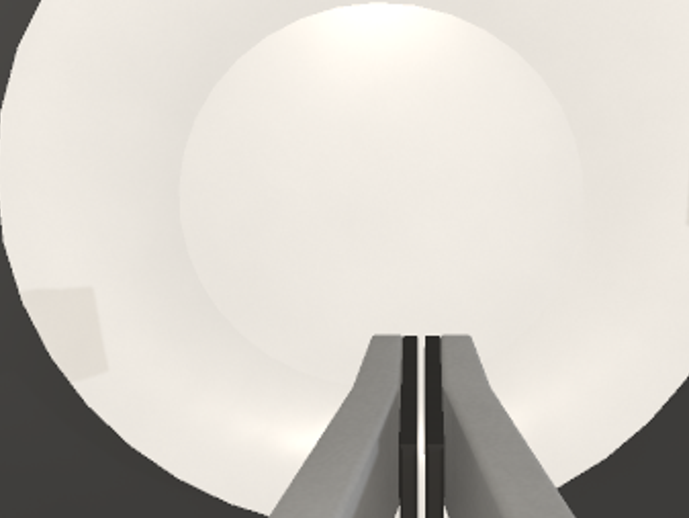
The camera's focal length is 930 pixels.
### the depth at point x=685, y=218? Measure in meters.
Roughly 0.210 meters

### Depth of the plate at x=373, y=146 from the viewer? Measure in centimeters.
Roughly 21.5 centimeters

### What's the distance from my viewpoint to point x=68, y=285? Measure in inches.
Roughly 8.7 inches

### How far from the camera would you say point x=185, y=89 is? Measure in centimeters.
Roughly 20.9 centimeters

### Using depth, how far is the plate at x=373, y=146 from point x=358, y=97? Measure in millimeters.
Roughly 12 millimeters

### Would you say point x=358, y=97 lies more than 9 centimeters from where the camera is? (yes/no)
Yes

